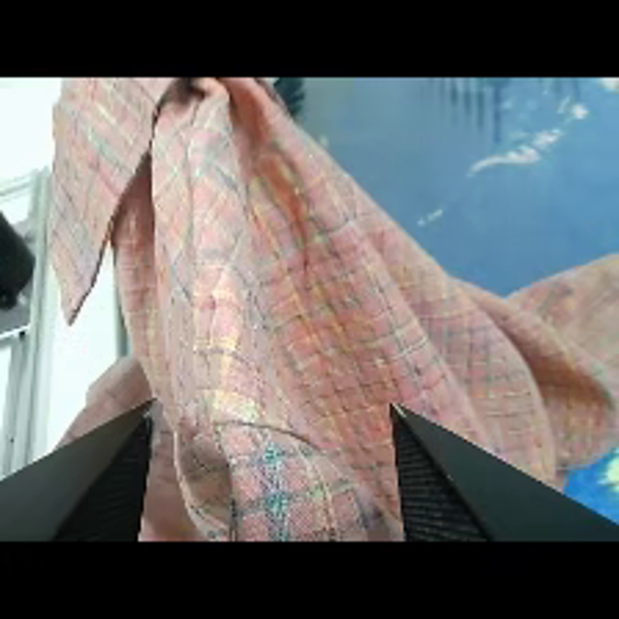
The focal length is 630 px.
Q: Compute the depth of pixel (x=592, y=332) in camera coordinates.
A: It's roughly 44.3 cm from the lens.
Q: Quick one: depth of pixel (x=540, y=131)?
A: Pixel (x=540, y=131) sits about 60.4 cm away.
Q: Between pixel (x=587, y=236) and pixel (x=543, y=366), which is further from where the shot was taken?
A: Probably pixel (x=587, y=236).
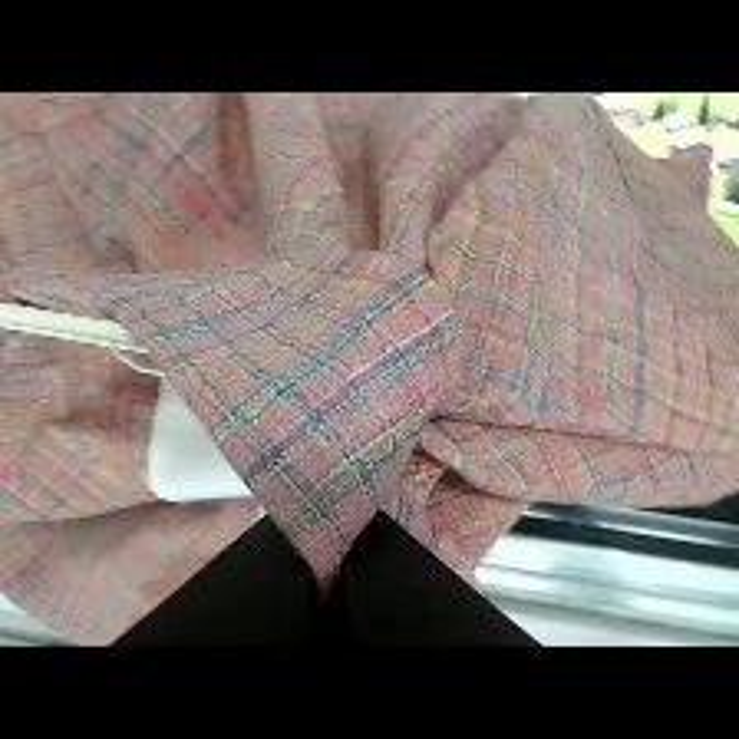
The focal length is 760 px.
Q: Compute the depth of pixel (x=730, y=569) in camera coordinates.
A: It's roughly 41.6 cm from the lens.
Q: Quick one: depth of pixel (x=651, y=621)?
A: Pixel (x=651, y=621) sits about 43.0 cm away.
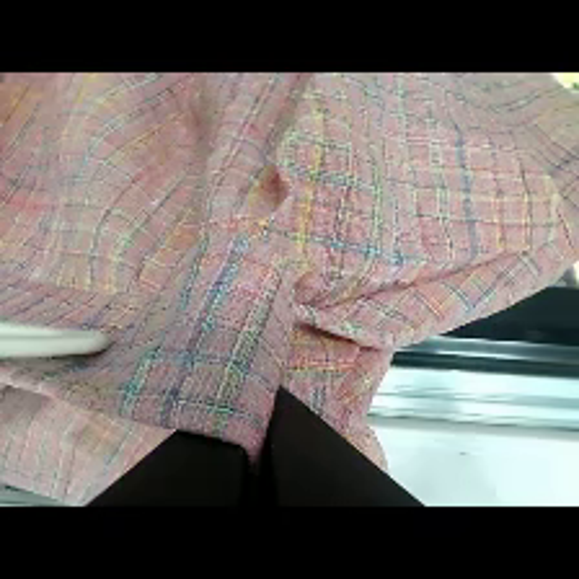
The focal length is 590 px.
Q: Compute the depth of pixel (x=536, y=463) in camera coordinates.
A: It's roughly 43.1 cm from the lens.
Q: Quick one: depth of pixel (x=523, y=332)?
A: Pixel (x=523, y=332) sits about 40.6 cm away.
